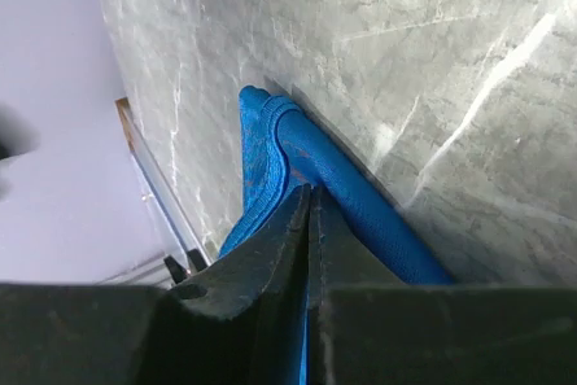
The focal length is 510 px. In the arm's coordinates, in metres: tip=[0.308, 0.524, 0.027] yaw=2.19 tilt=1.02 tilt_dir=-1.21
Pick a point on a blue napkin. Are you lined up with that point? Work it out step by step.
Blue napkin: pixel (287, 152)
Going straight down, the gripper lands at: (334, 190)
Offset right in the image ≈ -0.012 m
Offset up in the image ≈ 0.010 m
Image right, in the arm's axes = (cos(yaw), sin(yaw)) = (cos(2.19), sin(2.19)) = (-0.580, 0.814)
Image up, in the arm's axes = (-sin(yaw), cos(yaw)) = (-0.814, -0.580)
Move = offset right × image right + offset up × image up = -0.012 × (-0.580, 0.814) + 0.010 × (-0.814, -0.580) = (-0.001, -0.016) m
Target = tip + move = (0.308, 0.524) + (-0.001, -0.016) = (0.307, 0.508) m
Distance to move = √((-0.001)² + (-0.016)²) = 0.016 m
Lined up (within 0.02 m)? 0.016 < 0.02, so yes
